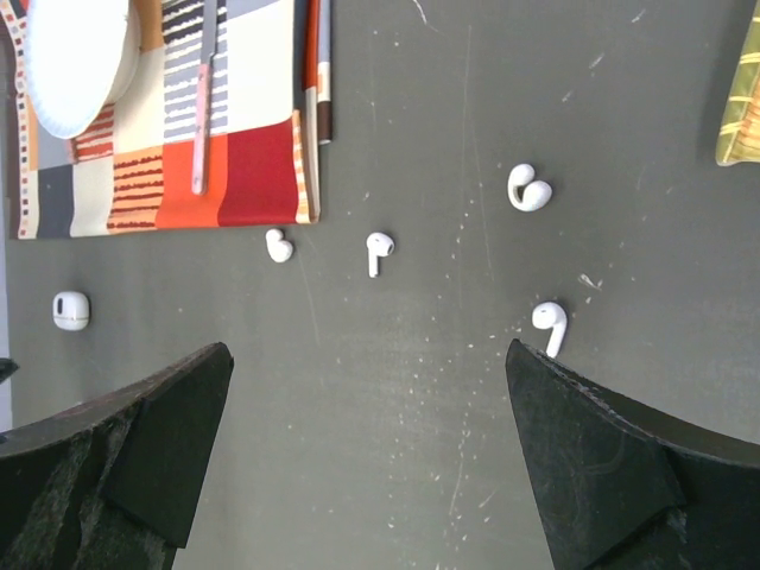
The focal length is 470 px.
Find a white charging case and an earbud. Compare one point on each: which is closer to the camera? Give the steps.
White charging case: at (69, 303), depth ≈ 52.9 cm
Earbud: at (550, 315), depth ≈ 26.2 cm
Depths: 26.2 < 52.9
Answer: earbud
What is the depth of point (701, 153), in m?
0.231
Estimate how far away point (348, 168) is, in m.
0.345
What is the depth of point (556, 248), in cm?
27.0
